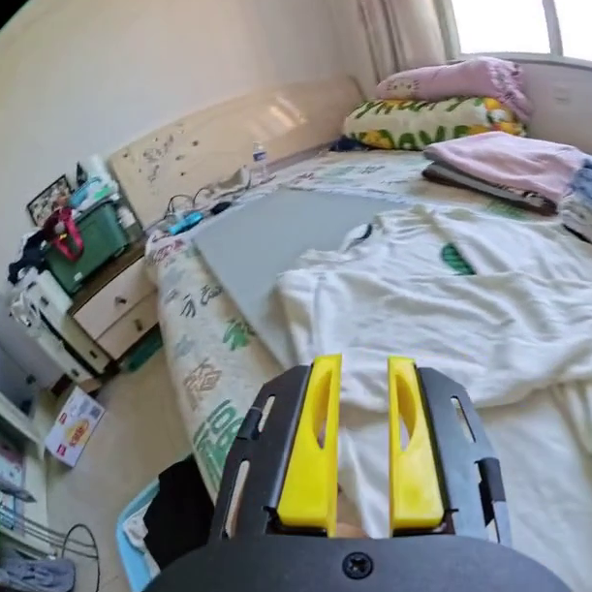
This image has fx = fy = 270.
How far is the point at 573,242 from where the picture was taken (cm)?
About 33.9 cm
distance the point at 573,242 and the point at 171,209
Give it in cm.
About 182.4 cm
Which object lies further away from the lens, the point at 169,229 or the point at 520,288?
The point at 169,229
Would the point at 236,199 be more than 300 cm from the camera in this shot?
No
